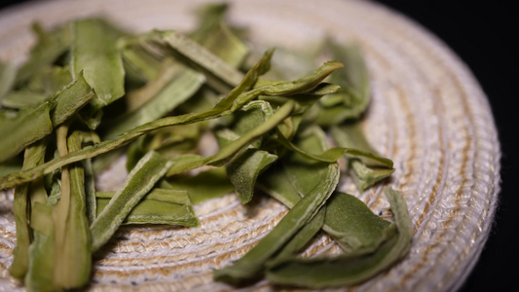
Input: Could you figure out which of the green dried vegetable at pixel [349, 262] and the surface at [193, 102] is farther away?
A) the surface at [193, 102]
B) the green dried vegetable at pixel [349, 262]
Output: A
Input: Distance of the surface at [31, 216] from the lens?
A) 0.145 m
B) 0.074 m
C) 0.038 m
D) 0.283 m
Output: A
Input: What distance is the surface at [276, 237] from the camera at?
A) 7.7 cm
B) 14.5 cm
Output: B
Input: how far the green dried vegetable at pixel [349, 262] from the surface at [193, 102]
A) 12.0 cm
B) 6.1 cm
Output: B
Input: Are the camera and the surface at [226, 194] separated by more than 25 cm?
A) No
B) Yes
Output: A
